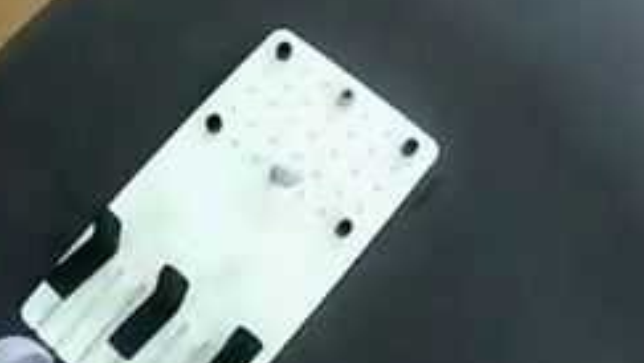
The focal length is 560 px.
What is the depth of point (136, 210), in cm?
39.1
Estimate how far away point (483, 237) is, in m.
0.399
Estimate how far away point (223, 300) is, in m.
0.382
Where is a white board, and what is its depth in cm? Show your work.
Location: (284, 176)
Opposite edges: (148, 165), (313, 309)
Apparent size = √((313 - 148)² + (309 - 165)²) = 219 px
Actual size ≈ 15.7 cm
Distance = focal length × actual size / apparent size = 560 × 15.7 / 219 = 40.1 cm
